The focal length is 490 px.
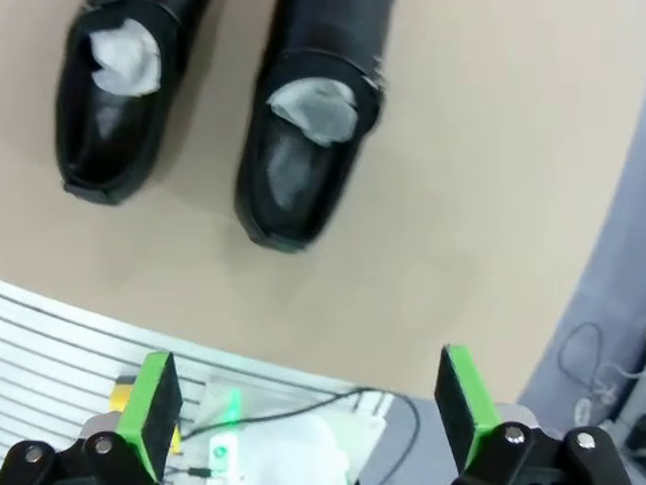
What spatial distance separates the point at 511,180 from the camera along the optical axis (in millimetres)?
412

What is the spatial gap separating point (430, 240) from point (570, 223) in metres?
0.154

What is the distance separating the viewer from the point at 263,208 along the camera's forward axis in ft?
0.948

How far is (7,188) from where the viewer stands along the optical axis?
0.332m

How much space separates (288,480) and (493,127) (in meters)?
0.408

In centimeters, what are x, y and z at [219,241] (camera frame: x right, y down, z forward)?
(-8.2, 0.0, 37.8)

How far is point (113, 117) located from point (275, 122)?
3.78 inches

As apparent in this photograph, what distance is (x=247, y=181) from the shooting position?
288 mm

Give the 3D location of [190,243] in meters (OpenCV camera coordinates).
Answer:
(-0.104, 0.001, 0.375)

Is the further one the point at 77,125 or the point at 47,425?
the point at 47,425

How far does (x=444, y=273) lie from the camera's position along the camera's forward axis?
0.425 m

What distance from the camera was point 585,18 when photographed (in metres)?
0.382

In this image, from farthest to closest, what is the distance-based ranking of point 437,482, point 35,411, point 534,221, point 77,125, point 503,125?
point 437,482
point 35,411
point 534,221
point 503,125
point 77,125

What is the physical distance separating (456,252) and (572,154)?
151 millimetres

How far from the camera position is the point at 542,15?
0.374 m

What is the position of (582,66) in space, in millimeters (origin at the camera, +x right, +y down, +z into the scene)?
(247, -163, 394)

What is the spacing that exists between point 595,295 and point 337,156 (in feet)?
5.422

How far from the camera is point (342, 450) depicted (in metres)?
0.604

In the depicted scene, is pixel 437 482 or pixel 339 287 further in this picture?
pixel 437 482

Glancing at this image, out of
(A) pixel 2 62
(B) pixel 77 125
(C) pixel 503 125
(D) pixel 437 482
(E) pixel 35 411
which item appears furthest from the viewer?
(D) pixel 437 482

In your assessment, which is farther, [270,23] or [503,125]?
[503,125]

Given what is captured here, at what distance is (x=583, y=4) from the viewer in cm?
37.8

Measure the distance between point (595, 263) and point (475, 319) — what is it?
138.6 cm
